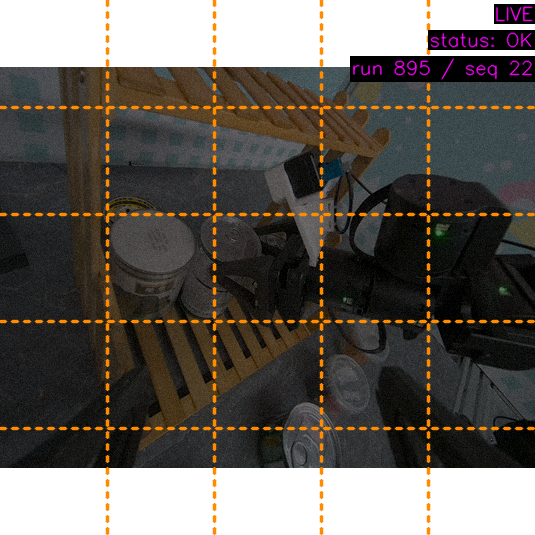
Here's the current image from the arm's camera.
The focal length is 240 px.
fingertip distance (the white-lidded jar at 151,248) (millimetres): 190
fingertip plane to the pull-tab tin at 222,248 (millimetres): 176
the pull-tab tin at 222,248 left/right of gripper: left
